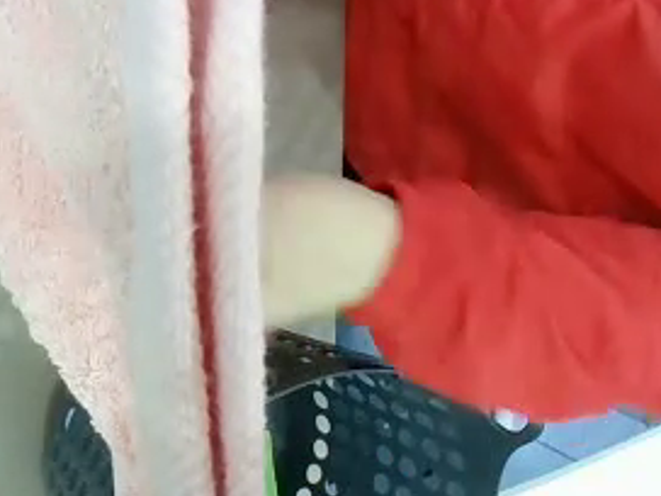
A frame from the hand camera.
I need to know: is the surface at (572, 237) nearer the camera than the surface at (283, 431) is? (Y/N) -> Y.
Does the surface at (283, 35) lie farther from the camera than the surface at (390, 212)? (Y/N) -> Y.
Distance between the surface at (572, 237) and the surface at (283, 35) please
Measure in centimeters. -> 26.2
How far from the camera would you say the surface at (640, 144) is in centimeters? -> 44.0
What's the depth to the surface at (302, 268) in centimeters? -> 36.5
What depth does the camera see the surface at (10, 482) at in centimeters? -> 53.7
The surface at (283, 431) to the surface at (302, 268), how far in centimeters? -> 30.8
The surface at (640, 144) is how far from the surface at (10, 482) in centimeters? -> 43.7
